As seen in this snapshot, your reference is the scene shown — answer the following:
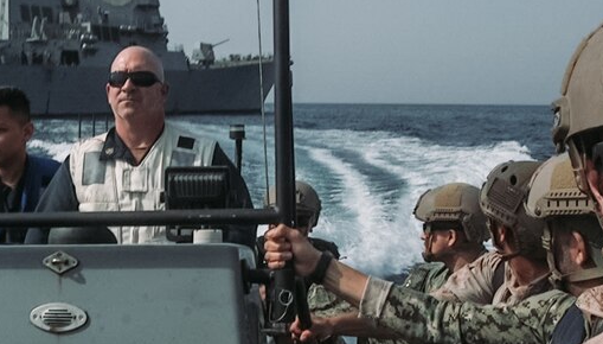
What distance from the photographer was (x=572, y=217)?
282 cm

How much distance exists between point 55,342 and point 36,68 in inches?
1870

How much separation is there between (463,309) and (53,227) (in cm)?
103

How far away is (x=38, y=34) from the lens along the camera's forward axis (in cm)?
4940

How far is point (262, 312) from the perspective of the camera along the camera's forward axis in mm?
2849

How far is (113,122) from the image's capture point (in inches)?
152

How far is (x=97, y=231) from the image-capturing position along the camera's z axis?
2985mm

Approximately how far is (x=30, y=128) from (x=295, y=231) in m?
2.45

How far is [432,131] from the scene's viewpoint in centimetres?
3056

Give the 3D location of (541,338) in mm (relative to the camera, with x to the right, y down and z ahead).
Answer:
(617, 428, 2888)

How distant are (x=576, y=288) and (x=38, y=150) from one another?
23.0m

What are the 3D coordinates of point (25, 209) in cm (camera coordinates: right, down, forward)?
(-108, 15, 435)

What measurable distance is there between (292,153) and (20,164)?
2.41 metres

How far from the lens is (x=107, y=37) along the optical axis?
50.9 m

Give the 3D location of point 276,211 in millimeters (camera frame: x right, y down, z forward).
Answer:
(-54, 85, 2410)

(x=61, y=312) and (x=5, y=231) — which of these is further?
(x=5, y=231)

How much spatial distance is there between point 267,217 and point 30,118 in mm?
2493

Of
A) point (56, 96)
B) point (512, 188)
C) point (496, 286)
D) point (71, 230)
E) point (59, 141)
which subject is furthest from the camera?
point (56, 96)

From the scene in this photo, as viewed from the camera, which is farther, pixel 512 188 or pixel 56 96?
pixel 56 96

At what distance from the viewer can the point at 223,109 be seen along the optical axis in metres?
55.6

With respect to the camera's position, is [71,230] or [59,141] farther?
[59,141]

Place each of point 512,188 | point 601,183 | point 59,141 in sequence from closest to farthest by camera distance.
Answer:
point 601,183 < point 512,188 < point 59,141

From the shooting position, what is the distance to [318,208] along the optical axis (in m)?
5.60
